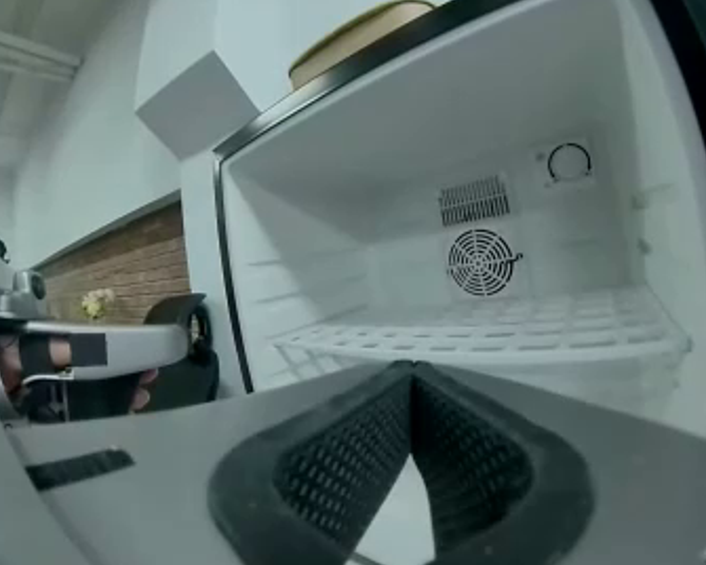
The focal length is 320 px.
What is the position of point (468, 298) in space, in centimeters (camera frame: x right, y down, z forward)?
(13.7, 2.2, 36.9)

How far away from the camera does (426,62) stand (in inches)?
6.08

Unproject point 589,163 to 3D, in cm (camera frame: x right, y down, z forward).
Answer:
(23.6, -11.2, 24.9)

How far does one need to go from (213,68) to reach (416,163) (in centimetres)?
61.4

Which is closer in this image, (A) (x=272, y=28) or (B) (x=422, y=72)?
(B) (x=422, y=72)

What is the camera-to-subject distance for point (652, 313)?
16.8 centimetres

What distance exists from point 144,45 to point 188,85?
1.157ft

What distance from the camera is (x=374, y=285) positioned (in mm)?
465

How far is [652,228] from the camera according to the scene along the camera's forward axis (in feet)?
0.535

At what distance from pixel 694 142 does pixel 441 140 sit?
0.719ft

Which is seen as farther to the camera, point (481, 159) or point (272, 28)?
point (272, 28)

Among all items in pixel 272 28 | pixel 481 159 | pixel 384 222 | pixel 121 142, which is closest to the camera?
pixel 481 159

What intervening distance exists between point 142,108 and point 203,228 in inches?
15.42

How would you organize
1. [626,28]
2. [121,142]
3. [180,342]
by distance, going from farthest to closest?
[121,142], [180,342], [626,28]

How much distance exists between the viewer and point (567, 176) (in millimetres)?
266

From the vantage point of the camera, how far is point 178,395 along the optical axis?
776mm

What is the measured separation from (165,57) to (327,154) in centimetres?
78.9

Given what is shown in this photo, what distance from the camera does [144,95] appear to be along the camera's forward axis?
0.743m

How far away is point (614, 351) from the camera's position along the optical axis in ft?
0.473

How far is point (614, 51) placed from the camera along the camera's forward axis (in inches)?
4.24

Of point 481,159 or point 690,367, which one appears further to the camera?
point 481,159

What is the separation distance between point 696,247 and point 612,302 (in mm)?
148

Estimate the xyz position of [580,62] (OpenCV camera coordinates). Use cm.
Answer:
(13.7, -13.0, 13.2)
